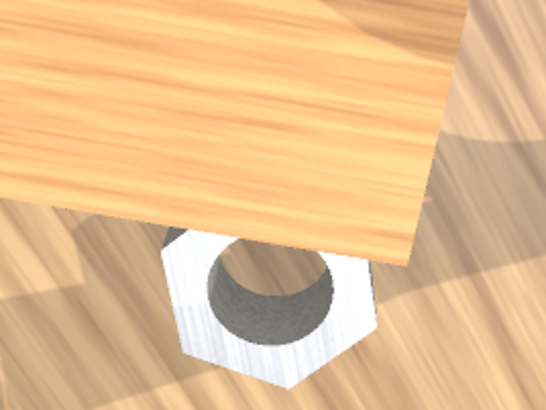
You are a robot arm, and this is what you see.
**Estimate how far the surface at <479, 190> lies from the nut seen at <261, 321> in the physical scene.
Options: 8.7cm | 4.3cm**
4.3cm

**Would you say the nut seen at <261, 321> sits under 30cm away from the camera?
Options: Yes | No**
Yes

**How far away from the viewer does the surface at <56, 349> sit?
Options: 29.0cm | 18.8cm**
18.8cm

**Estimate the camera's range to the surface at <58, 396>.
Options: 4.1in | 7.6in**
7.6in

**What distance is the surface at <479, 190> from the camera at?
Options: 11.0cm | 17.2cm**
17.2cm

